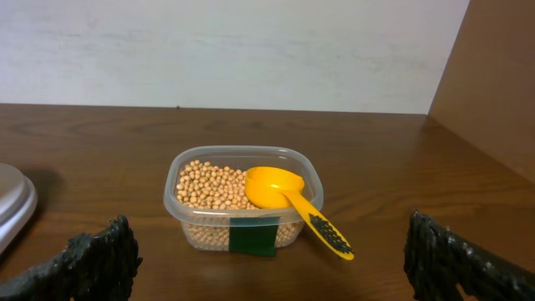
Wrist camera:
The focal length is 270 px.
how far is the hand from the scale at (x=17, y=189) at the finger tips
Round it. approx 13 inches
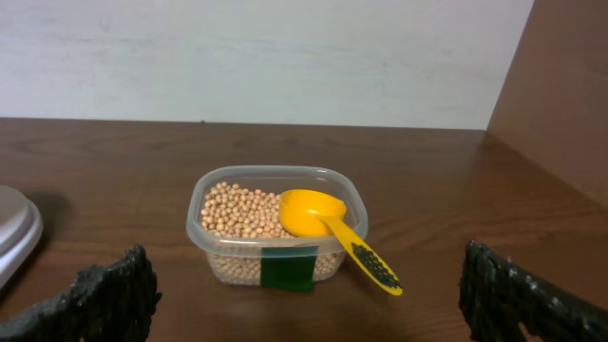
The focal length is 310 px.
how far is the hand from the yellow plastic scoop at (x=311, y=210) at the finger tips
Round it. approx 8 inches
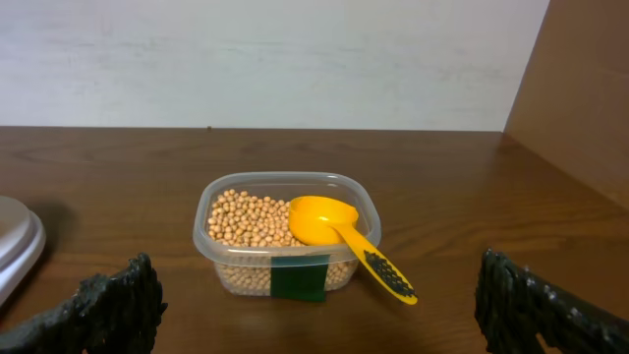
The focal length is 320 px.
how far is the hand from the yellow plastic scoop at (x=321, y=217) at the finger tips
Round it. approx 8 inches
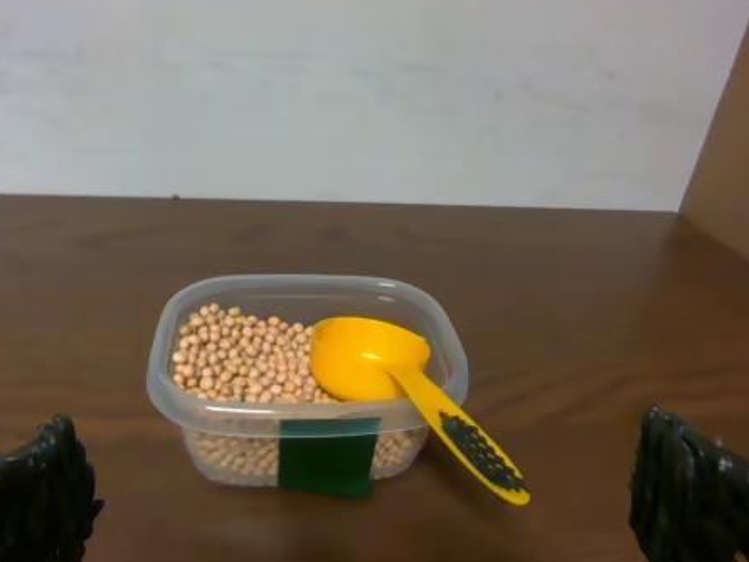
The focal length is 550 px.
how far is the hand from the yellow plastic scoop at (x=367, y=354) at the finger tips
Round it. approx 8 inches
